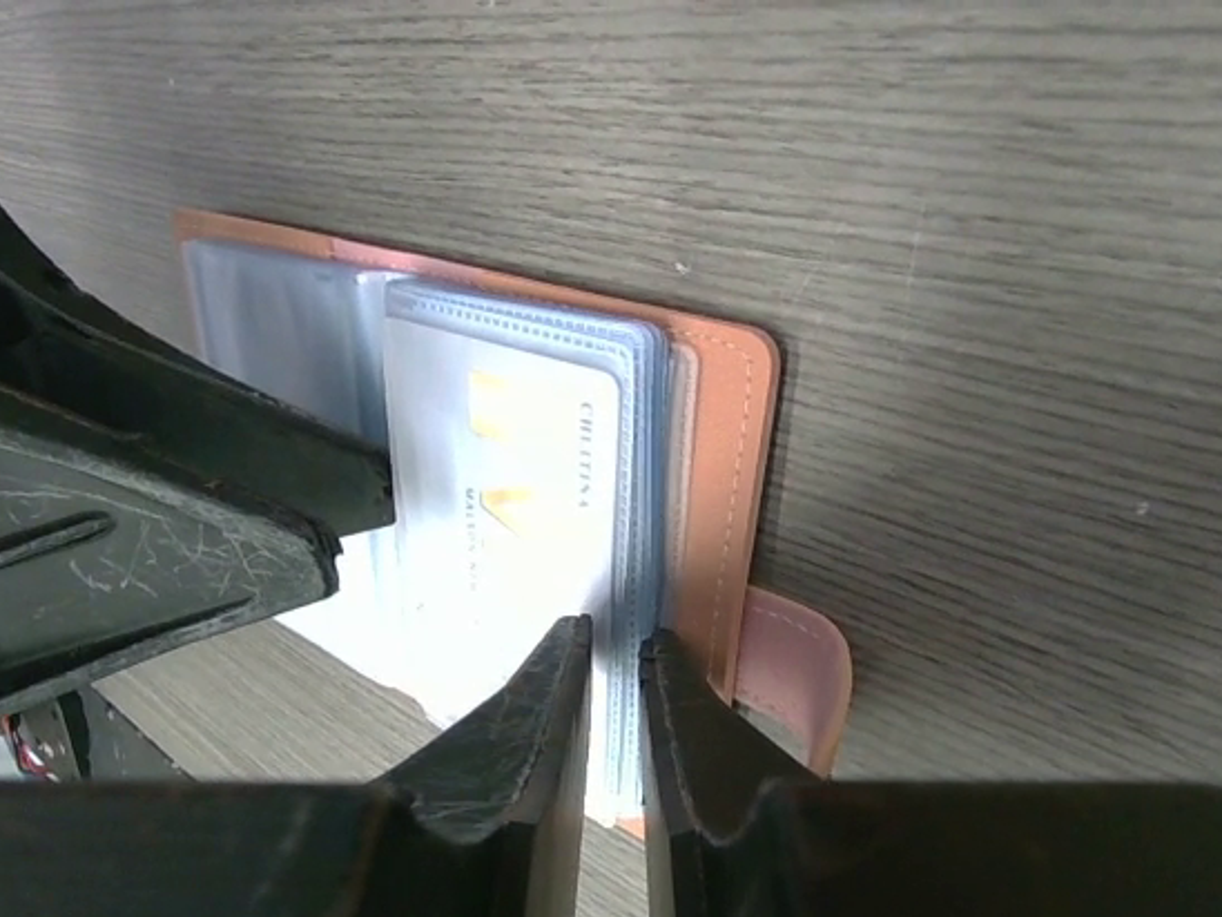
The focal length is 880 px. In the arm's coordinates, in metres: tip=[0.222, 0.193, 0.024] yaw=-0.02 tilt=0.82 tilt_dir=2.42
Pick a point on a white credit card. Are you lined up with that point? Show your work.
White credit card: pixel (502, 433)
Spot straight below the gripper: (611, 640)
Offset right in the picture ≈ -0.022 m
Offset up in the picture ≈ 0.033 m
Picture right, in the arm's axes = (cos(yaw), sin(yaw)) = (cos(-0.02), sin(-0.02)) = (1.000, -0.020)
Picture up, in the arm's axes = (-sin(yaw), cos(yaw)) = (0.020, 1.000)
Move = offset right × picture right + offset up × picture up = -0.022 × (1.000, -0.020) + 0.033 × (0.020, 1.000) = (-0.021, 0.033) m
Goal = tip + move = (0.222, 0.193) + (-0.021, 0.033) = (0.201, 0.226) m
Distance to move = √((-0.021)² + 0.033²) = 0.039 m
Lined up (within 0.02 m)? 0.039 ≥ 0.02, so no
